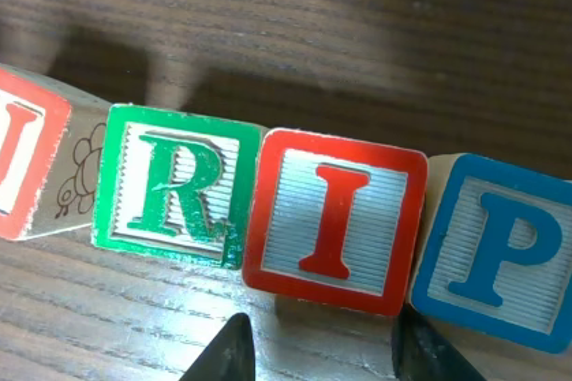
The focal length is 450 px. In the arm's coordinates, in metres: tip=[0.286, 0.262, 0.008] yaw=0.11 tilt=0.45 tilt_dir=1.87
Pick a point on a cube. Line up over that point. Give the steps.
Cube: at (179, 156)
Where the gripper would land: (319, 327)
Offset right in the picture ≈ -0.023 m
Offset up in the picture ≈ 0.040 m
Picture right, in the arm's axes = (cos(yaw), sin(yaw)) = (cos(0.11), sin(0.11)) = (0.994, 0.110)
Picture up, in the arm's axes = (-sin(yaw), cos(yaw)) = (-0.110, 0.994)
Move = offset right * picture right + offset up * picture up = -0.023 * (0.994, 0.110) + 0.040 * (-0.110, 0.994) = (-0.027, 0.037) m
Goal = tip + move = (0.286, 0.262) + (-0.027, 0.037) = (0.259, 0.299) m
Distance to move = sqrt((-0.027)^2 + 0.037^2) = 0.046 m
Lined up already (within 0.02 m)? 0.046 >= 0.02, so no
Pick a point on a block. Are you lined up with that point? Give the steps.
Block: at (340, 185)
Where the gripper would land: (319, 327)
Offset right in the picture ≈ 0.007 m
Offset up in the picture ≈ 0.035 m
Picture right, in the arm's axes = (cos(yaw), sin(yaw)) = (cos(0.11), sin(0.11)) = (0.994, 0.110)
Picture up, in the arm's axes = (-sin(yaw), cos(yaw)) = (-0.110, 0.994)
Move = offset right * picture right + offset up * picture up = 0.007 * (0.994, 0.110) + 0.035 * (-0.110, 0.994) = (0.003, 0.036) m
Goal = tip + move = (0.286, 0.262) + (0.003, 0.036) = (0.289, 0.298) m
Distance to move = sqrt(0.003^2 + 0.036^2) = 0.036 m
Lined up (within 0.02 m)? 0.036 >= 0.02, so no
